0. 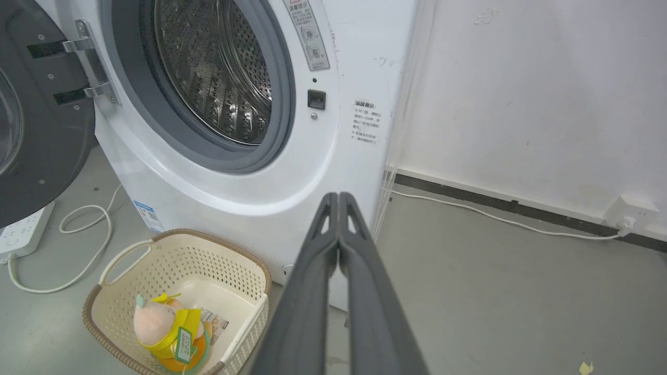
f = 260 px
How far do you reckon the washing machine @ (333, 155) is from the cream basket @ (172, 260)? 50.1 centimeters
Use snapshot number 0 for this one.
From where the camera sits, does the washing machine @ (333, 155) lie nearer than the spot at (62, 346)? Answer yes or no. Yes
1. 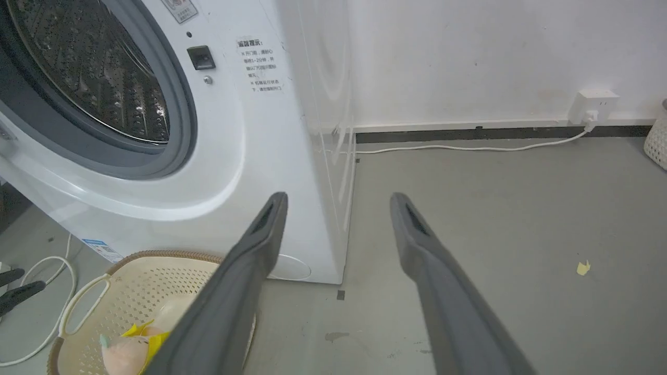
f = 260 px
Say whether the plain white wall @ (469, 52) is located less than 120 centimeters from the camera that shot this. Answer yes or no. Yes
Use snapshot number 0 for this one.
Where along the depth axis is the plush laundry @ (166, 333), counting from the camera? 40.8 centimeters
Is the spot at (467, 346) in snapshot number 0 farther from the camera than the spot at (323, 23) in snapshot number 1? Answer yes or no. Yes
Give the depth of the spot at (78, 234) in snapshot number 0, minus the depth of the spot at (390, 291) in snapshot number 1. 19.2 centimeters
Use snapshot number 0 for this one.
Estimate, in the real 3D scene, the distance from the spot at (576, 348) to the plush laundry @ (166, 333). 82.7 centimeters
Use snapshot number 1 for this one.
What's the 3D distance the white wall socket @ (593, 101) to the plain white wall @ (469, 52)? 38.3 centimeters
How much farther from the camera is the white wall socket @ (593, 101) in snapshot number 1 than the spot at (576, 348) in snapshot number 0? 14.7 centimeters
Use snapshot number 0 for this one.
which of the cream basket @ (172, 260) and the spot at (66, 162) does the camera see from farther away The cream basket @ (172, 260)
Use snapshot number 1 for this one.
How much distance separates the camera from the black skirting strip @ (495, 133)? 78.9 centimeters
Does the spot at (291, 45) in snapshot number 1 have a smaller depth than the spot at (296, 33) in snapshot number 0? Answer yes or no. Yes
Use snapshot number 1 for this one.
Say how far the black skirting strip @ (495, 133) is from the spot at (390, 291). 60.6 centimeters
